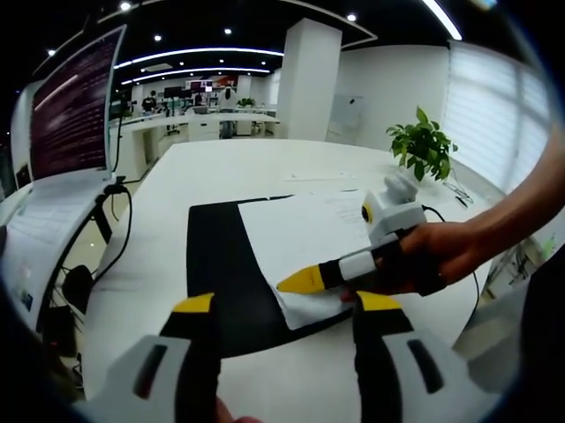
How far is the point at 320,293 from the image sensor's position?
0.236m

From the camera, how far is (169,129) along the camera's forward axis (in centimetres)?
457.9

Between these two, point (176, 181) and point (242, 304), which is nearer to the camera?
point (242, 304)

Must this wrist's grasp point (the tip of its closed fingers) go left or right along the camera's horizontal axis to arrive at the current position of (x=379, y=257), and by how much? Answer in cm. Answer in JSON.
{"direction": "right", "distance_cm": 9.5}

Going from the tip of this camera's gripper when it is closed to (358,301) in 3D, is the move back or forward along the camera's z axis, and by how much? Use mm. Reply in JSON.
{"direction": "back", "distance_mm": 18}

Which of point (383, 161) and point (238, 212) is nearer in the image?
point (238, 212)

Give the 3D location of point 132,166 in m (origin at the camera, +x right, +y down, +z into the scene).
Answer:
(-2.008, -0.589, 1.798)

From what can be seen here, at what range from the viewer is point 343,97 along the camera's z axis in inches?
116.12

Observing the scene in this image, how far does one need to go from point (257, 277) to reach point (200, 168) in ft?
1.537

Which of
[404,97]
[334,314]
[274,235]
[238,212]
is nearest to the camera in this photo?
[334,314]

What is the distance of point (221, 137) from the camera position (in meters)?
4.248

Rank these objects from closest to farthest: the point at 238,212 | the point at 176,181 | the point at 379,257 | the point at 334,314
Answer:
1. the point at 379,257
2. the point at 334,314
3. the point at 238,212
4. the point at 176,181

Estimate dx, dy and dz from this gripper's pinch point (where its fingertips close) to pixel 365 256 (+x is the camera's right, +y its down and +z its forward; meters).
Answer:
(0.079, -0.012, 0.059)

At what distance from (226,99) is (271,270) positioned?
462.2 centimetres

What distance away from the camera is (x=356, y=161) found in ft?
2.906

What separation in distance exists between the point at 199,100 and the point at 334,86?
3.060 m

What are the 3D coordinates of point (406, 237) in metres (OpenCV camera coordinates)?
(0.132, 0.028, 0.169)

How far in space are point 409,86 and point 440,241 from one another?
3.036 metres

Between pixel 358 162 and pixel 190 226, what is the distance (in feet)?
2.747

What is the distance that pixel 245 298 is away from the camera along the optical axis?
0.222 m

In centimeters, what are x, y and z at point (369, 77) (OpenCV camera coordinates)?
(150.3, -237.4, 241.5)

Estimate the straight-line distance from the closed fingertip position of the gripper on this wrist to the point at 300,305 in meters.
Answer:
0.123

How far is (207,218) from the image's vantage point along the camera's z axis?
1.171 feet

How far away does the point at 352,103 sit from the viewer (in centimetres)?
281.6

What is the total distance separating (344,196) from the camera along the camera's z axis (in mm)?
483

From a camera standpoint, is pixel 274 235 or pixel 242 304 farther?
pixel 274 235

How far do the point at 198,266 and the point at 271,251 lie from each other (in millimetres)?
121
